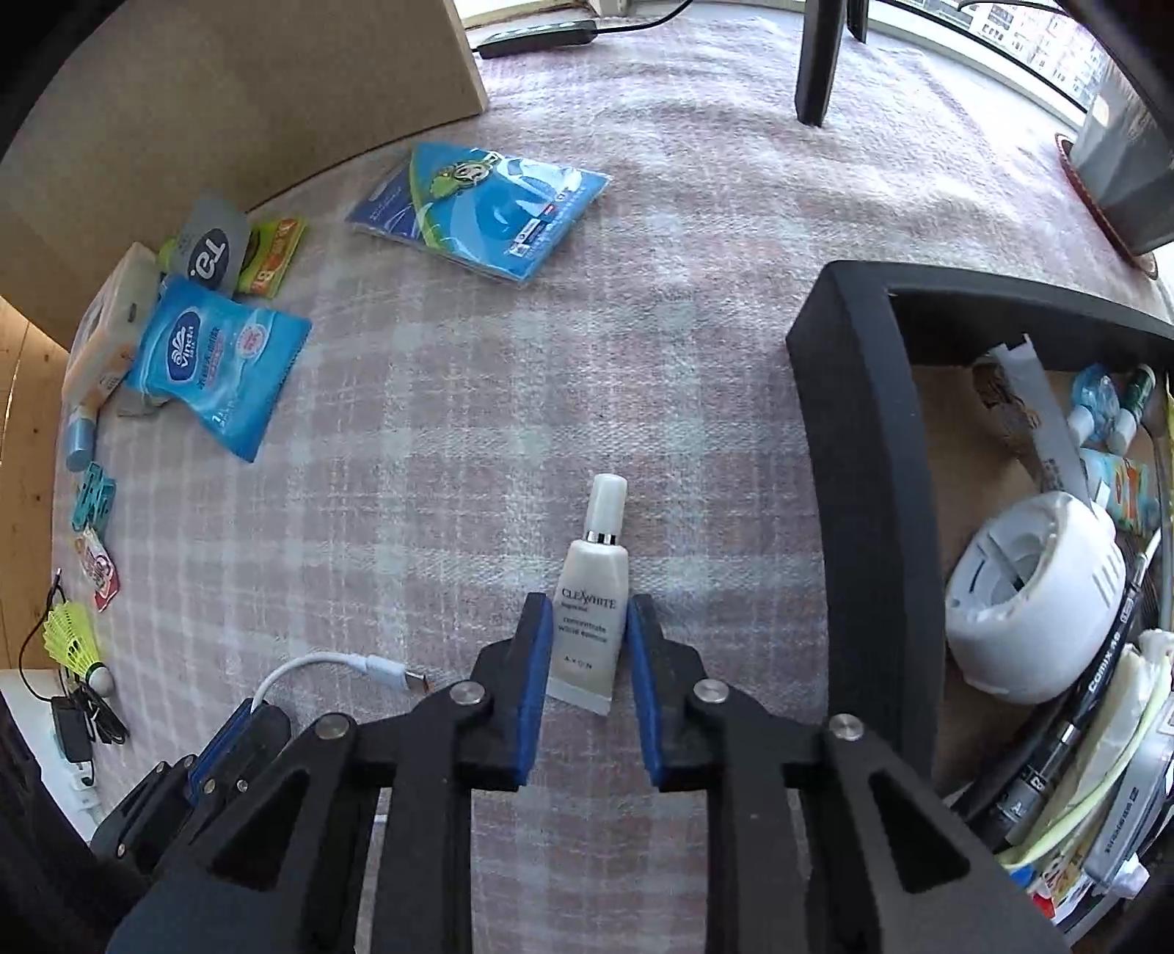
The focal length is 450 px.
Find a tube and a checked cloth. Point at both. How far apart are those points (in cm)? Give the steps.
Tube: at (595, 610), depth: about 11.4 cm
Checked cloth: at (412, 470), depth: about 12.8 cm
Gap across the image: about 6.6 cm
Depth gap = 12.8 - 11.4 = 1.4 cm
Straight-line distance = sqrt(gap across the image^2 + depth gap^2) = sqrt(6.6^2 + 1.4^2) = 6.7 cm
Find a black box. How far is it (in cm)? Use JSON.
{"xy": [852, 412], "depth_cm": 8.4}
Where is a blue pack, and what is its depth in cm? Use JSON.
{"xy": [213, 368], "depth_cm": 14.4}
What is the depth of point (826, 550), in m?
0.11
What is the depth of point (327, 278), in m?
0.14
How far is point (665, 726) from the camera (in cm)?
7.1
